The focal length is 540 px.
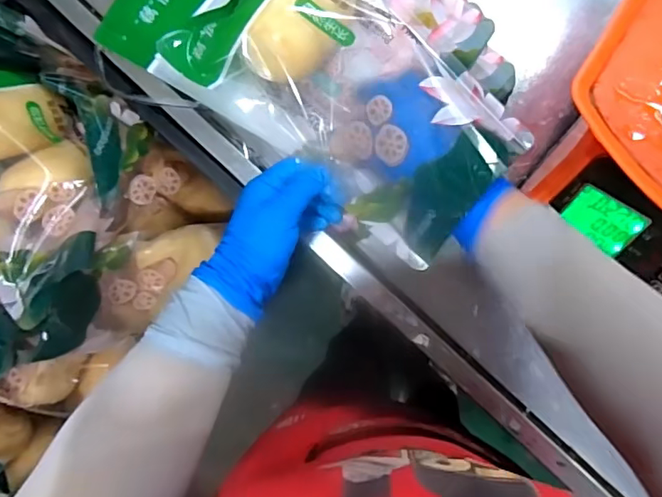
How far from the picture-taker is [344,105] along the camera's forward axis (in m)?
0.467

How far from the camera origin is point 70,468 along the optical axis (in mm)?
354

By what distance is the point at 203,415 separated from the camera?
0.399m

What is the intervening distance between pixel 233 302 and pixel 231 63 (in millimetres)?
195

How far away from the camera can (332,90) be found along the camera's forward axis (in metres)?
0.470

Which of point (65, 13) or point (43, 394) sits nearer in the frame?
point (65, 13)

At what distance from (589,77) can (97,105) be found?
1.359 ft

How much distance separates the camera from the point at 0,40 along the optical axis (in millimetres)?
536

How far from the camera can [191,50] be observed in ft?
1.449

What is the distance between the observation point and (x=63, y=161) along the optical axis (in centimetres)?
54.2

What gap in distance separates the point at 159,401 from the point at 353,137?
0.231m

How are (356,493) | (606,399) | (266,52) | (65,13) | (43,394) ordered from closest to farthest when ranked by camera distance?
(356,493) < (606,399) < (266,52) < (65,13) < (43,394)

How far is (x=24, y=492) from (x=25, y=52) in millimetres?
431

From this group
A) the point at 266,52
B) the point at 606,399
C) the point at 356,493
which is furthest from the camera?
the point at 266,52

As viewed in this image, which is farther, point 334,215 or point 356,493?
point 334,215

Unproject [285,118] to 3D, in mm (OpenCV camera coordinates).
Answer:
(-39, -114, 451)

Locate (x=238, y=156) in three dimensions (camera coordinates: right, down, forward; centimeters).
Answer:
(-8.5, -8.8, 49.3)

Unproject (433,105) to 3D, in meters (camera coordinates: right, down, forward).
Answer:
(0.075, -0.107, 0.381)

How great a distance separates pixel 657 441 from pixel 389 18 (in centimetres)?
32.3

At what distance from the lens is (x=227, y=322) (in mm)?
408

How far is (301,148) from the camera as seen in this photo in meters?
0.461

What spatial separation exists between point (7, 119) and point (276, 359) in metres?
0.905
